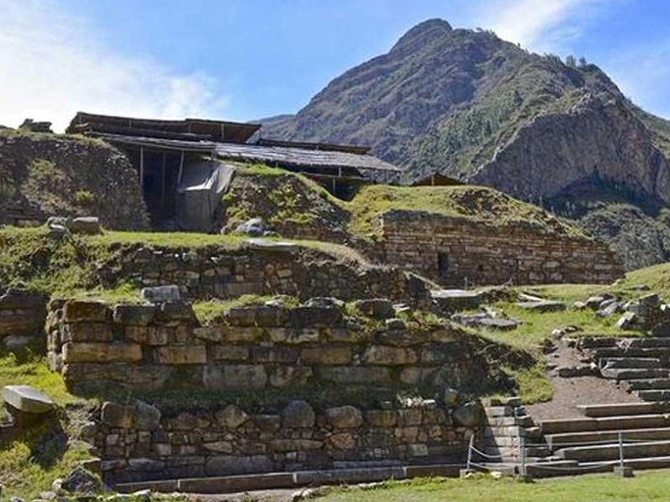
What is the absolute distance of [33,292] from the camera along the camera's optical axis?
45.7ft

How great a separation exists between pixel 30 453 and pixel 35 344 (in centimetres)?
277

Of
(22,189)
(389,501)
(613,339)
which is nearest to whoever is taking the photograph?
(389,501)

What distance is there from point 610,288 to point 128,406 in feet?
61.0

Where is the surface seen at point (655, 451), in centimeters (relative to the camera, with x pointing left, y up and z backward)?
(-506, -317, -1391)

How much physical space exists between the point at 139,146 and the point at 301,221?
685cm

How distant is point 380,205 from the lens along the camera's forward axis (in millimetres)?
34838

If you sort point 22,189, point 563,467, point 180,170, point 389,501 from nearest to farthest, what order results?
point 389,501
point 563,467
point 22,189
point 180,170

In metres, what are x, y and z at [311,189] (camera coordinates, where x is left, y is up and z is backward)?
(0.90, 2.34, -33.52)

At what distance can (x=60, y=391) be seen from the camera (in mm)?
12093

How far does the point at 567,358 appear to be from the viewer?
1798 centimetres

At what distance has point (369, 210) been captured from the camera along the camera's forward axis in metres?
34.5

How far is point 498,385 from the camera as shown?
49.7 feet

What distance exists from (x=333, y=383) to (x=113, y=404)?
3.49 metres

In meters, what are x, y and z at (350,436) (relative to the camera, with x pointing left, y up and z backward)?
(-0.23, -2.78, -13.10)

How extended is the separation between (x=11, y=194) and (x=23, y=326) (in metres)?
14.3

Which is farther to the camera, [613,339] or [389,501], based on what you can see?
[613,339]

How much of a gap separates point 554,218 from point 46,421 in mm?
30373

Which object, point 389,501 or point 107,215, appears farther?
point 107,215

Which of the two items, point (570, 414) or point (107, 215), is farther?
point (107, 215)

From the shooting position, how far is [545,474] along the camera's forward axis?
12.6 meters

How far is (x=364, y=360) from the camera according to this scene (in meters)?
13.9

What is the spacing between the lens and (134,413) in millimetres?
11864
